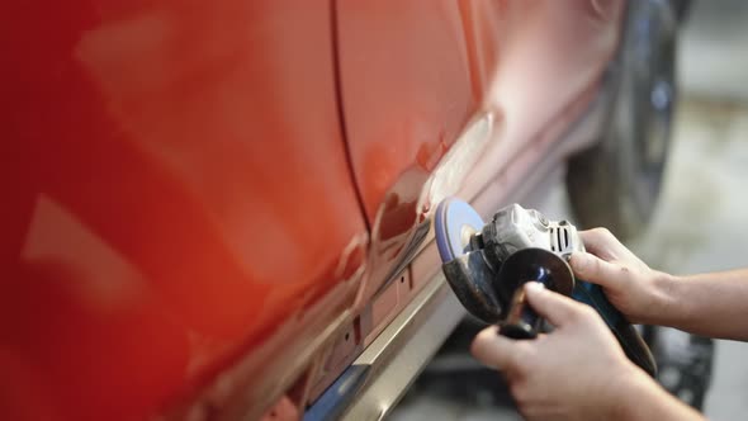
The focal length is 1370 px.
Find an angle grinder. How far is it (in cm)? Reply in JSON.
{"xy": [516, 264], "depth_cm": 142.3}
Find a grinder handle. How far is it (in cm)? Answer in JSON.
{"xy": [520, 318], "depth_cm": 132.5}
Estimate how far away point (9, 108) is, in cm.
120.3
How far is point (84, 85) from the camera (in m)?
1.240
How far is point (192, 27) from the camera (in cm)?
131.1
